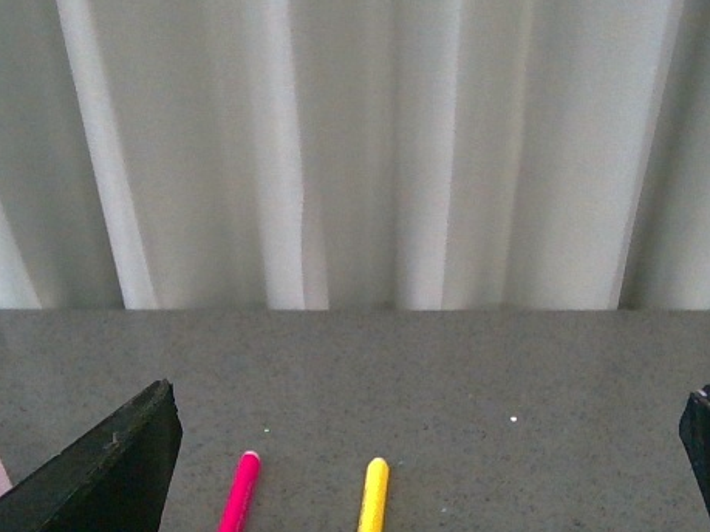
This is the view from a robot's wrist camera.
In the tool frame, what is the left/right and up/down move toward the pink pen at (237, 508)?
9.8 centimetres to the left and 27.9 centimetres down

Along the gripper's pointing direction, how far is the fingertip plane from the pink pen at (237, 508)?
19.9 centimetres

